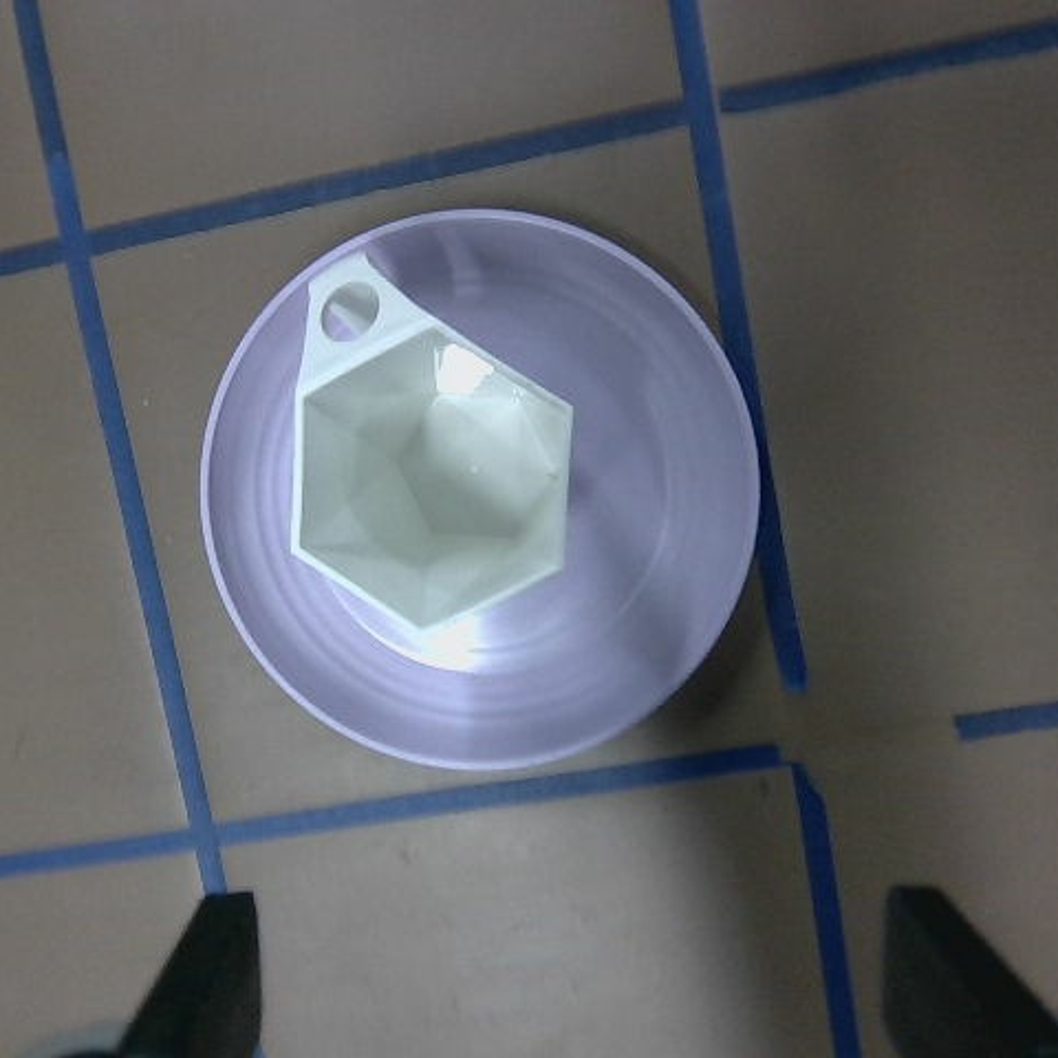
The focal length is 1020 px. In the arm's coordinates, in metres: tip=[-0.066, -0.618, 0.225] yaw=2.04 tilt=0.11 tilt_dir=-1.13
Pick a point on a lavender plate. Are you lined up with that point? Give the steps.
Lavender plate: pixel (567, 662)
Spot straight below the gripper: (598, 623)
Error right in the picture ~ -0.012 m
Error up in the picture ~ -0.014 m
Picture right, in the arm's axes = (cos(yaw), sin(yaw)) = (cos(2.04), sin(2.04)) = (-0.452, 0.892)
Picture up, in the arm's axes = (-sin(yaw), cos(yaw)) = (-0.892, -0.452)
Move = error right * picture right + error up * picture up = -0.012 * (-0.452, 0.892) + (-0.014) * (-0.892, -0.452) = (0.018, -0.004) m
Goal = tip + move = (-0.066, -0.618) + (0.018, -0.004) = (-0.048, -0.622) m
Distance to move = sqrt(0.018**2 + (-0.004)**2) = 0.018 m
Lined up (within 0.02 m)? 0.018 < 0.02, so yes
